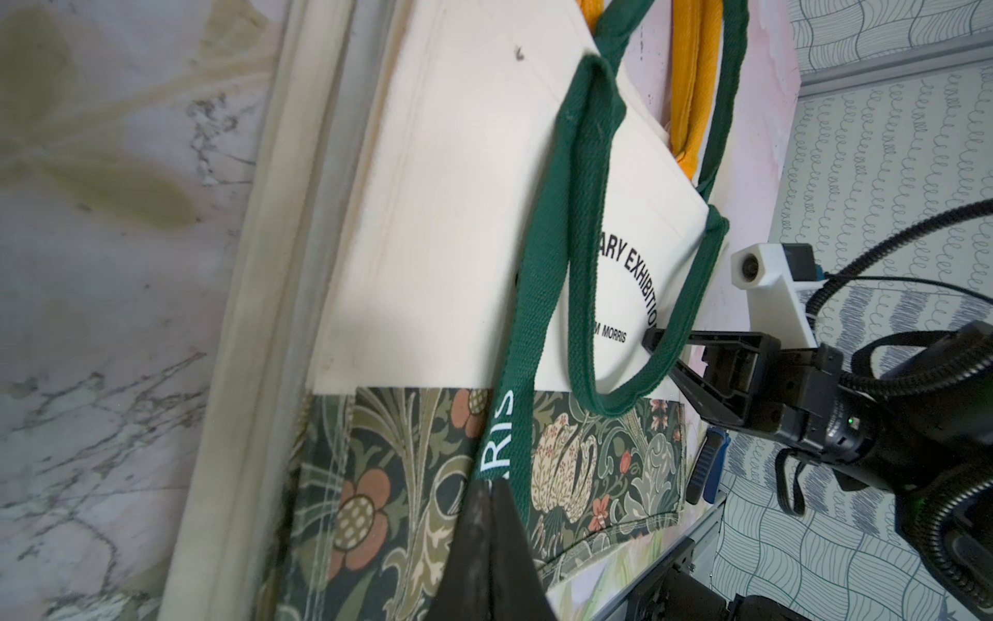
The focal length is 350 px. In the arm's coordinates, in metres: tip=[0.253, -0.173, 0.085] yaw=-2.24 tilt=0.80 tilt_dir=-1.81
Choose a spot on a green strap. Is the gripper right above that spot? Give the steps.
Green strap: at (567, 218)
Spot straight below the gripper: (416, 442)
Error right in the picture ≈ 0.077 m
Error up in the picture ≈ 0.074 m
Picture right, in the arm's axes = (cos(yaw), sin(yaw)) = (cos(-2.24), sin(-2.24)) = (-0.620, -0.784)
Picture up, in the arm's axes = (-sin(yaw), cos(yaw)) = (0.784, -0.620)
Move = error right * picture right + error up * picture up = 0.077 * (-0.620, -0.784) + 0.074 * (0.784, -0.620) = (0.010, -0.106) m
New position = tip + move = (0.253, -0.173) + (0.010, -0.106) = (0.263, -0.279) m
Length of the move = sqrt(0.010^2 + (-0.106)^2) = 0.106 m
Lined up (within 0.02 m)? 0.106 >= 0.02, so no
